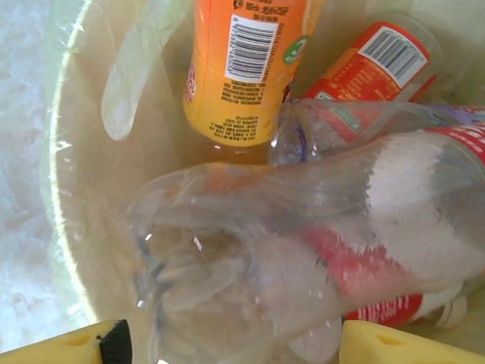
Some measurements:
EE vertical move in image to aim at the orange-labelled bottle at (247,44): up
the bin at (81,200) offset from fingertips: 6 cm to the left, 1 cm up, 6 cm forward
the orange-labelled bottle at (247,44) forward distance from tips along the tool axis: 11 cm
